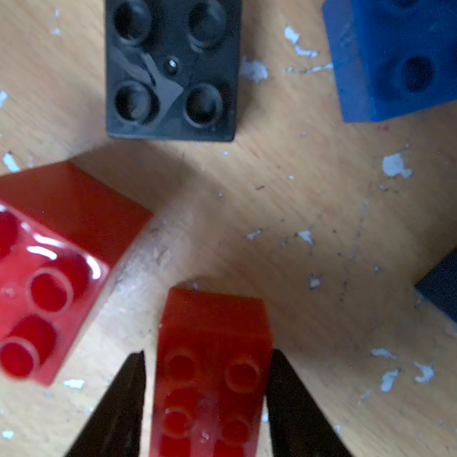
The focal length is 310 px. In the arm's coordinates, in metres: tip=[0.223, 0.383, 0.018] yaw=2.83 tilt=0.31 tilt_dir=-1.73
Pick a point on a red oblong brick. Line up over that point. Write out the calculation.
Red oblong brick: pixel (210, 334)
Where the gripper would land: (198, 369)
Error right in the image: about 0.004 m
Error up in the image: about 0.018 m
Image right, in the arm's axes = (cos(yaw), sin(yaw)) = (cos(2.83), sin(2.83)) = (-0.952, 0.307)
Image up, in the arm's axes = (-sin(yaw), cos(yaw)) = (-0.307, -0.952)
Move = error right * image right + error up * image up = 0.004 * (-0.952, 0.307) + 0.018 * (-0.307, -0.952) = (-0.009, -0.016) m
Target = tip + move = (0.223, 0.383) + (-0.009, -0.016) = (0.214, 0.367) m
Length of the move = sqrt((-0.009)^2 + (-0.016)^2) = 0.018 m
Already lined up (within 0.02 m)? 0.018 < 0.02, so yes
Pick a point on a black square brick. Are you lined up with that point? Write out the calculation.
Black square brick: pixel (174, 64)
Where the gripper would land: (198, 369)
Error right in the image: about -0.006 m
Error up in the image: about 0.080 m
Image right, in the arm's axes = (cos(yaw), sin(yaw)) = (cos(2.83), sin(2.83)) = (-0.952, 0.307)
Image up, in the arm's axes = (-sin(yaw), cos(yaw)) = (-0.307, -0.952)
Move = error right * image right + error up * image up = -0.006 * (-0.952, 0.307) + 0.080 * (-0.307, -0.952) = (-0.019, -0.078) m
Target = tip + move = (0.223, 0.383) + (-0.019, -0.078) = (0.204, 0.305) m
Length of the move = sqrt((-0.019)^2 + (-0.078)^2) = 0.080 m
Lined up (within 0.02 m)? 0.080 >= 0.02, so no
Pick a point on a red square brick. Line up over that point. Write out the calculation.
Red square brick: pixel (29, 281)
Where the gripper would land: (198, 369)
Error right in the image: about -0.031 m
Error up in the image: about 0.040 m
Image right, in the arm's axes = (cos(yaw), sin(yaw)) = (cos(2.83), sin(2.83)) = (-0.952, 0.307)
Image up, in the arm's axes = (-sin(yaw), cos(yaw)) = (-0.307, -0.952)
Move = error right * image right + error up * image up = -0.031 * (-0.952, 0.307) + 0.040 * (-0.307, -0.952) = (0.017, -0.048) m
Target = tip + move = (0.223, 0.383) + (0.017, -0.048) = (0.240, 0.335) m
Length of the move = sqrt(0.017^2 + (-0.048)^2) = 0.051 m
Already lined up (within 0.02 m)? 0.051 >= 0.02, so no
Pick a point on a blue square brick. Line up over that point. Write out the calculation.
Blue square brick: pixel (420, 21)
Where the gripper would land: (198, 369)
Error right in the image: about 0.047 m
Error up in the image: about 0.089 m
Image right, in the arm's axes = (cos(yaw), sin(yaw)) = (cos(2.83), sin(2.83)) = (-0.952, 0.307)
Image up, in the arm's axes = (-sin(yaw), cos(yaw)) = (-0.307, -0.952)
Move = error right * image right + error up * image up = 0.047 * (-0.952, 0.307) + 0.089 * (-0.307, -0.952) = (-0.072, -0.070) m
Target = tip + move = (0.223, 0.383) + (-0.072, -0.070) = (0.151, 0.313) m
Length of the move = sqrt((-0.072)^2 + (-0.070)^2) = 0.100 m
Already lined up (within 0.02 m)? 0.100 >= 0.02, so no
